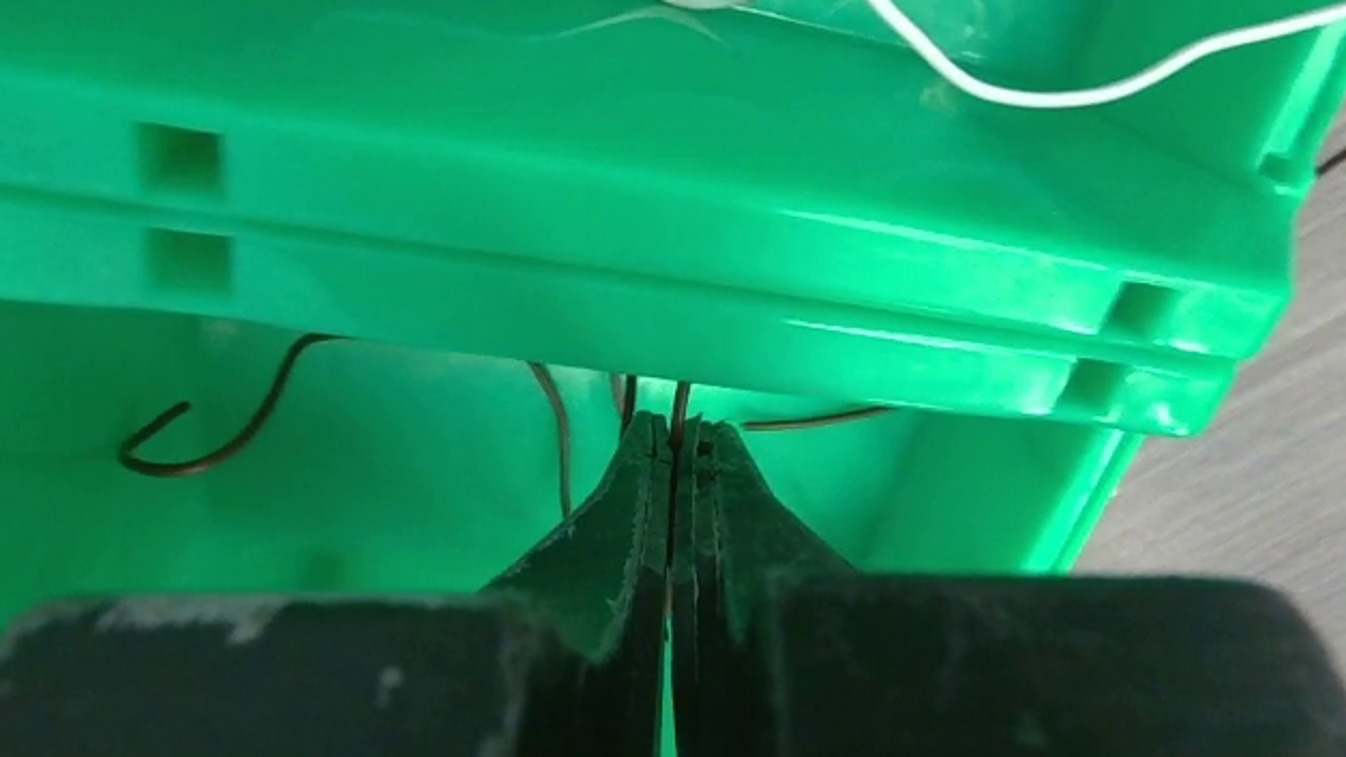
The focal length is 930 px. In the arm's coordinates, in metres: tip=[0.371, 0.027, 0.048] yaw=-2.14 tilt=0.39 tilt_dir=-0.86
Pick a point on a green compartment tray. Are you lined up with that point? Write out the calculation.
Green compartment tray: pixel (234, 97)
Going straight down, the gripper lands at: (668, 335)
Offset right in the picture ≈ -0.040 m
Offset up in the picture ≈ 0.068 m
Picture right, in the arm's axes = (cos(yaw), sin(yaw)) = (cos(-2.14), sin(-2.14)) = (-0.539, -0.842)
Picture up, in the arm's axes = (-sin(yaw), cos(yaw)) = (0.842, -0.539)
Move = offset right × picture right + offset up × picture up = -0.040 × (-0.539, -0.842) + 0.068 × (0.842, -0.539) = (0.079, -0.003) m
Target = tip + move = (0.371, 0.027) + (0.079, -0.003) = (0.450, 0.024) m
Length of the move = √(0.079² + (-0.003)²) = 0.079 m
Lined up (within 0.02 m)? 0.079 ≥ 0.02, so no
